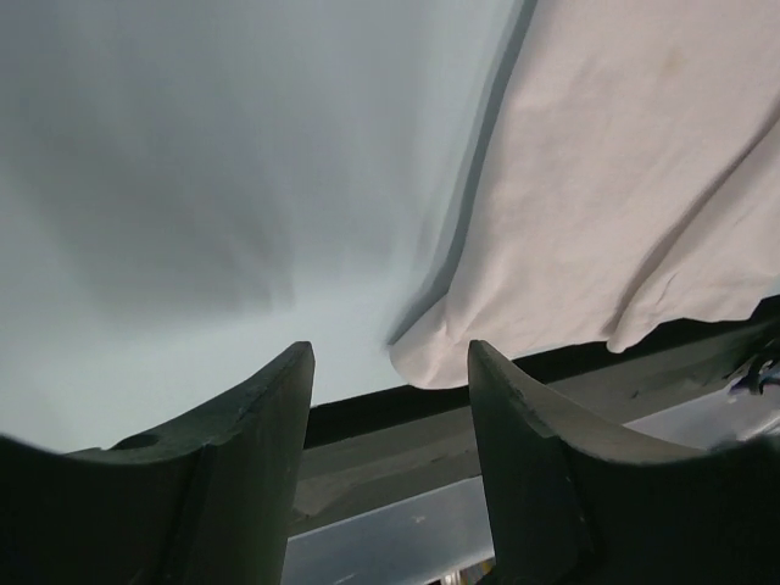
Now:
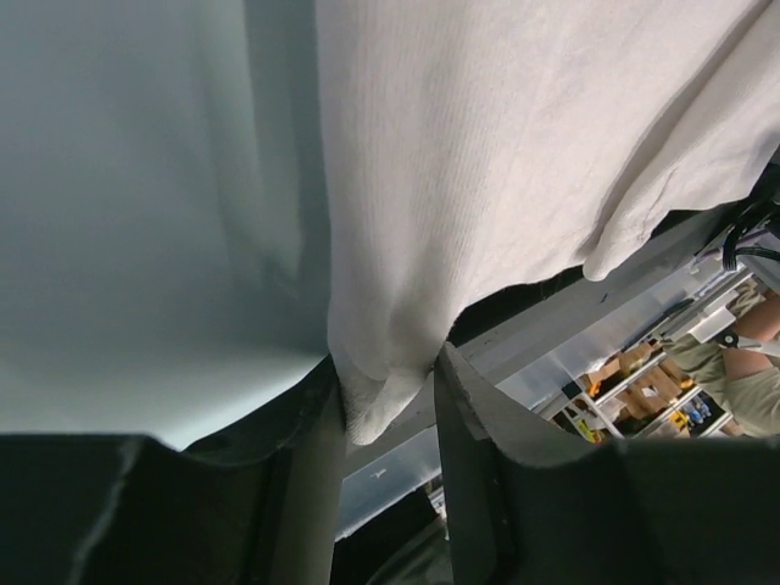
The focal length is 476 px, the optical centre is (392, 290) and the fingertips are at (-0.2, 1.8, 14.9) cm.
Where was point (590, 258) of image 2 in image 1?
[612, 337]
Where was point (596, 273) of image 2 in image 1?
[615, 346]
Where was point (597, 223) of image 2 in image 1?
[617, 310]
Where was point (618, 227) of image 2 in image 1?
[631, 314]
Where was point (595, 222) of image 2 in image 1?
[615, 308]
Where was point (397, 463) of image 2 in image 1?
[438, 514]
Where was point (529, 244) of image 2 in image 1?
[568, 313]
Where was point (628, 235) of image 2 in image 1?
[638, 321]
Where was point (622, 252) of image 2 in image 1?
[634, 333]
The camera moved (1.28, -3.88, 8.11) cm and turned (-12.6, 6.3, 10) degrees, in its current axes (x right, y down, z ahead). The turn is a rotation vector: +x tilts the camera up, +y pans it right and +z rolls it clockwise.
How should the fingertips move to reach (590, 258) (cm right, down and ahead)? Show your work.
Same point in image 1: (612, 337)
Lens distortion: small
With the camera's turn undone = (612, 337) rotated by (12.6, -6.3, -10) degrees = (549, 199)
Shift in y = 199 − 258 = -59 px
Pixels from centre = 199 − 290 = -91 px
Depth = (focal length × move down − pixels from centre × move ahead) ÷ shift = (476 × (-3.88) − (-91) × 8.11) ÷ (-59) = (-1846.88 − (-738.01)) ÷ (-59) = -1108.87 ÷ (-59) = 18.8 cm
Right of the camera = (x − centre x) × depth ÷ focal length = (590 − 392) × 18.8 ÷ 476 = 7.8 cm
Down from the camera = (y − centre y) × depth ÷ focal length = (258 − 290) × 18.8 ÷ 476 = -1.3 cm
Offset = (right, down, depth) − fingertips = (7.8, -1.3, 18.8) − (-0.2, 1.8, 14.9) = (8.0, -3.1, 3.9) cm
If I closed now, would that point be between the fingertips? no
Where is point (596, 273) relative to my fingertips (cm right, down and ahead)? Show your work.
Same point in image 1: (615, 346)
Lens distortion: small
With the camera's turn undone = (615, 346) rotated by (12.6, -6.3, -10) degrees = (552, 207)
Shift in y = 207 − 273 = -66 px
Pixels from centre = 207 − 290 = -83 px
Depth = (focal length × move down − pixels from centre × move ahead) ÷ shift = (476 × (-3.88) − (-83) × 8.11) ÷ (-66) = (-1846.88 − (-673.13)) ÷ (-66) = -1173.75 ÷ (-66) = 17.8 cm
Right of the camera = (x − centre x) × depth ÷ focal length = (596 − 392) × 17.8 ÷ 476 = 7.6 cm
Down from the camera = (y − centre y) × depth ÷ focal length = (273 − 290) × 17.8 ÷ 476 = -0.6 cm
Offset = (right, down, depth) − fingertips = (7.6, -0.6, 17.8) − (-0.2, 1.8, 14.9) = (7.8, -2.4, 2.9) cm
If I closed now, would that point be between the fingertips? no
